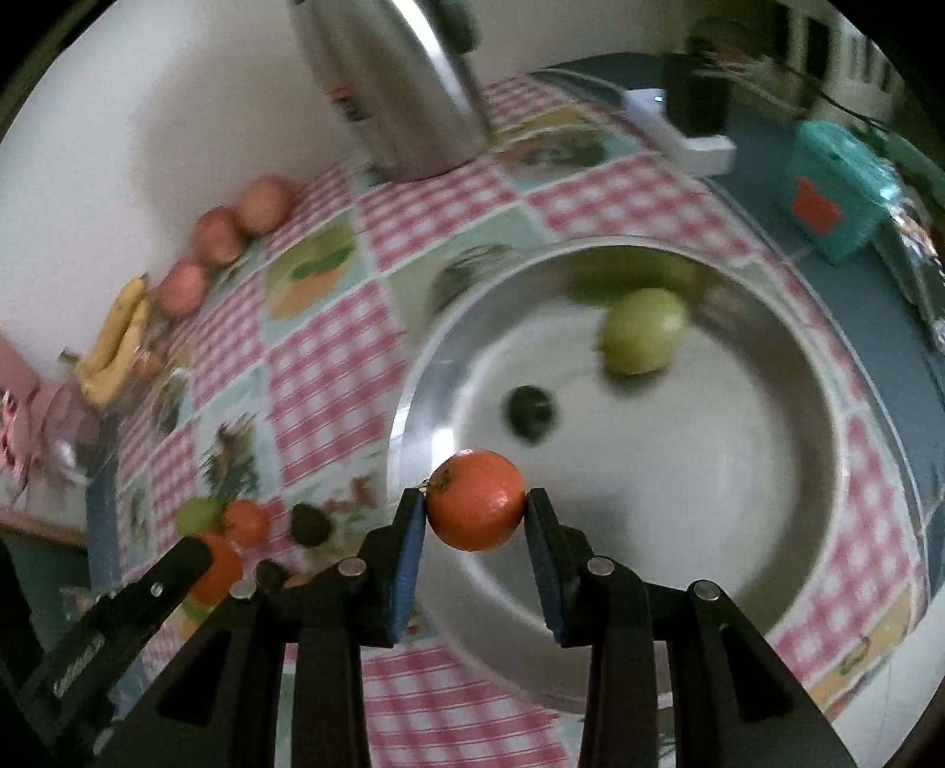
Looking at the small dark fruit at 530,411 and the green fruit at 644,331, which would measure shorter in length if you took a ruler to it? The small dark fruit.
right or left: to end up in the horizontal centre of the frame, which way does the green fruit at 644,331 move? Left.
So if the small dark fruit at 530,411 were to go to where the green fruit at 644,331 is, what's that move in the camera's left/right, up/down and forward/back? Right by 5.3 cm, up by 3.8 cm, back by 2.1 cm.
